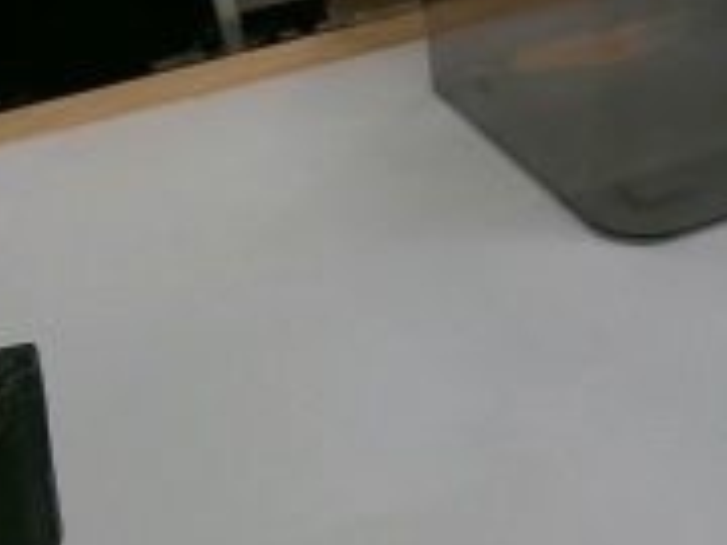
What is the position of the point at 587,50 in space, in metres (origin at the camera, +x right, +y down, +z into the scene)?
(0.063, -0.062, 0.249)

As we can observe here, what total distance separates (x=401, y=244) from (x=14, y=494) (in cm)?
21.2

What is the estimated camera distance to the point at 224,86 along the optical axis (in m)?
0.411

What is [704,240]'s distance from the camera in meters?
0.267

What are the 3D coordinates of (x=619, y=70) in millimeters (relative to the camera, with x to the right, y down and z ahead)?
(70, -55, 241)

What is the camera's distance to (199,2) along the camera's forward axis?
1.628m

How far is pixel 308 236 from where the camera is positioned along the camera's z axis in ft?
0.970

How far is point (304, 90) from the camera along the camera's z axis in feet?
1.296

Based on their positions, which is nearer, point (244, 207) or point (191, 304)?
point (191, 304)

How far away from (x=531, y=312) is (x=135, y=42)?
144.5cm

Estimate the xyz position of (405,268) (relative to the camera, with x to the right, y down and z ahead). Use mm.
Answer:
(13, -1, 274)

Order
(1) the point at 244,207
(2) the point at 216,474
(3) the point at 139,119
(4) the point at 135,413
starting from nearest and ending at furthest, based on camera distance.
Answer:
(2) the point at 216,474, (4) the point at 135,413, (1) the point at 244,207, (3) the point at 139,119

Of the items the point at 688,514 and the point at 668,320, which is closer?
the point at 688,514

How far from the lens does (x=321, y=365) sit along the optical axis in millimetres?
241

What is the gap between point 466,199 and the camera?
30.3 centimetres

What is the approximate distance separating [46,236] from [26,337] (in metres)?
0.060

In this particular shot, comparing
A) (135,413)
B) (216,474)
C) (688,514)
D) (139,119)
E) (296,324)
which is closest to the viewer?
(688,514)

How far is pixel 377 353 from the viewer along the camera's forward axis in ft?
0.793

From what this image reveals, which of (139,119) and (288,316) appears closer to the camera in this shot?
(288,316)

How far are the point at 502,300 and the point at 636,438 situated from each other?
0.064m

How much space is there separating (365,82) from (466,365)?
194mm

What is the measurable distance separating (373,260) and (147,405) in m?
0.085

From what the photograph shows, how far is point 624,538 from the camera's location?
0.595 feet
